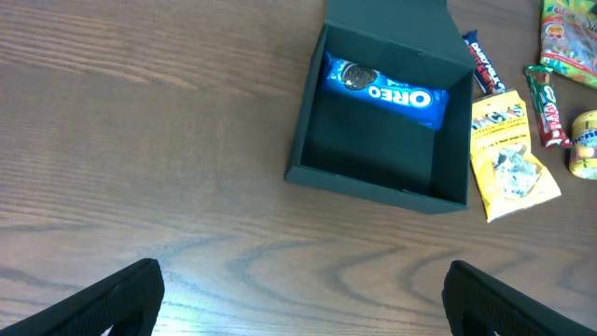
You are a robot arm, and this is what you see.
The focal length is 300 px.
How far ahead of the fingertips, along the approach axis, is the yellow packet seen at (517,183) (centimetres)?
28.2 centimeters
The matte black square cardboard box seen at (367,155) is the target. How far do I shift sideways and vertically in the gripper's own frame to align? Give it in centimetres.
Right by 9.1 centimeters; down by 9.2 centimeters
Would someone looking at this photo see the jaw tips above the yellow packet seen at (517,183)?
No
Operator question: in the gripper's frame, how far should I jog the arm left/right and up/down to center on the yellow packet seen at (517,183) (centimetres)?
Right by 29.0 centimeters; down by 12.3 centimeters
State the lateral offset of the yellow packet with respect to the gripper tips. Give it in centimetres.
Right by 29.0 centimeters
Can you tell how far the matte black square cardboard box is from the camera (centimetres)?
40.8 centimeters
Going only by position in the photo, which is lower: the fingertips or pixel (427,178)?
The fingertips
